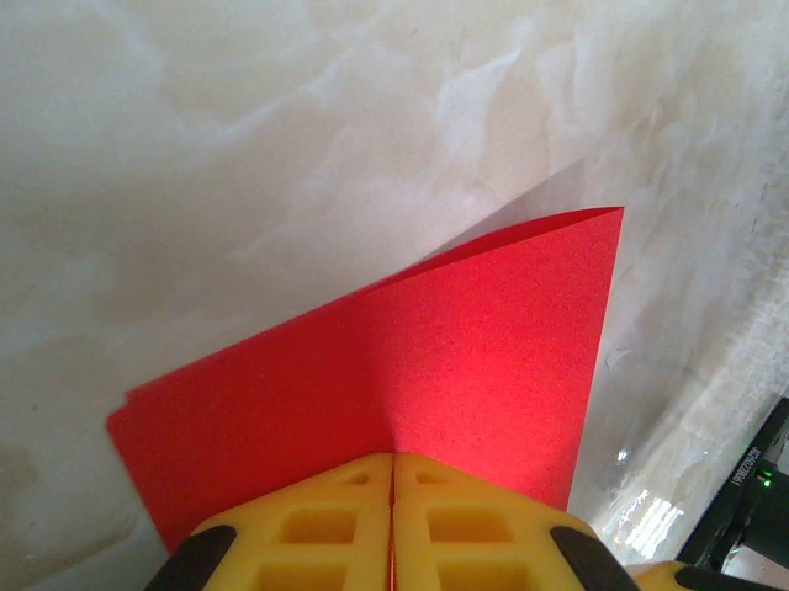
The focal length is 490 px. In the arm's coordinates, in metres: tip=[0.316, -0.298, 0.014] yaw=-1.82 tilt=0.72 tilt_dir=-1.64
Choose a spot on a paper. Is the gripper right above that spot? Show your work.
Paper: pixel (481, 333)
Spot straight below the gripper: (389, 475)
Gap right in the picture ≈ 0.021 m
Gap up in the picture ≈ 0.025 m
Picture right, in the arm's axes = (cos(yaw), sin(yaw)) = (cos(-1.82), sin(-1.82)) = (-0.247, -0.969)
Picture up, in the arm's axes = (-sin(yaw), cos(yaw)) = (0.969, -0.247)
Move = gap right × picture right + gap up × picture up = 0.021 × (-0.247, -0.969) + 0.025 × (0.969, -0.247) = (0.019, -0.027) m
New position = tip + move = (0.316, -0.298) + (0.019, -0.027) = (0.335, -0.325) m
Distance to move = √(0.019² + (-0.027)²) = 0.033 m
Lined up (within 0.02 m)? 0.033 ≥ 0.02, so no
